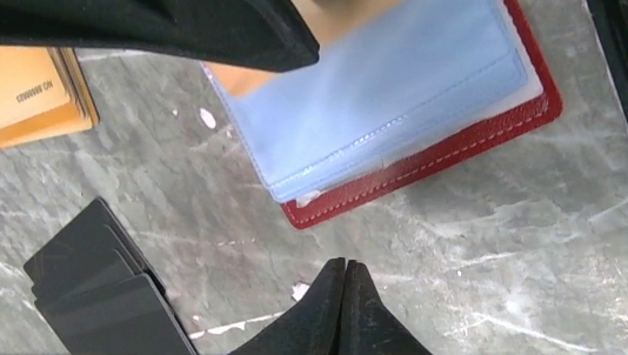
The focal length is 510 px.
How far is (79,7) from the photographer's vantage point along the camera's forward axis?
0.109 m

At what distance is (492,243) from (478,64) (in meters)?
0.061

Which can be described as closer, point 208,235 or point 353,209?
point 353,209

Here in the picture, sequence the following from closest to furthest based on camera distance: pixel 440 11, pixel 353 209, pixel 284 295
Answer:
pixel 440 11, pixel 353 209, pixel 284 295

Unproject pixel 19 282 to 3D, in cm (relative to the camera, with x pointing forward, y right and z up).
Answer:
(29.7, -16.3, -5.9)

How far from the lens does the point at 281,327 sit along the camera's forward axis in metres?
0.094

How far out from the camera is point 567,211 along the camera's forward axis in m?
0.148

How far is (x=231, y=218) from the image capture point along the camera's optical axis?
0.211 m

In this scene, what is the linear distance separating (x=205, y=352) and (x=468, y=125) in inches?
6.63

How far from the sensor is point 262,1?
10.8 cm

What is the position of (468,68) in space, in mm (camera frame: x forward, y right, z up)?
(138, 43, 30)

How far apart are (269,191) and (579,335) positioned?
0.116 meters

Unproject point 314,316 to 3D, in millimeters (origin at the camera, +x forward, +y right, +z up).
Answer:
(98, 0, -27)

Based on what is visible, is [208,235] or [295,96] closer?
[295,96]

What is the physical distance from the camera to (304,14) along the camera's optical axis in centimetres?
15.6

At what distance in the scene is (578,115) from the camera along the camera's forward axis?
0.457 feet

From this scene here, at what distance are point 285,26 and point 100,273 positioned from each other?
189mm

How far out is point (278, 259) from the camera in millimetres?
206

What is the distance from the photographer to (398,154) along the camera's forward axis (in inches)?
6.37

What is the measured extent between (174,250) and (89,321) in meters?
0.080

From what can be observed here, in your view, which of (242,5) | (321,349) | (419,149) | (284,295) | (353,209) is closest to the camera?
(321,349)

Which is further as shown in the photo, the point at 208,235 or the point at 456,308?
the point at 208,235

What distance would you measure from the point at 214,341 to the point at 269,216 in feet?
0.255
